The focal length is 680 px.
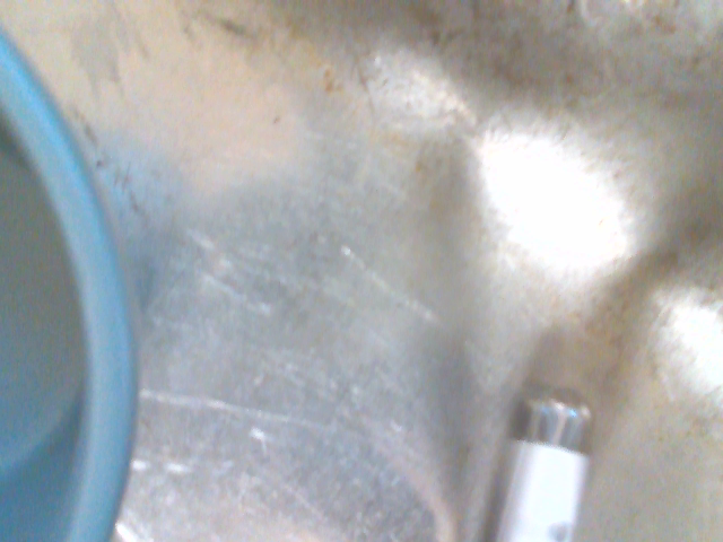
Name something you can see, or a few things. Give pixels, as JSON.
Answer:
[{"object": "teal cup", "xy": [51, 326]}]

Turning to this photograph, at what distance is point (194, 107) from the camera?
0.496 feet
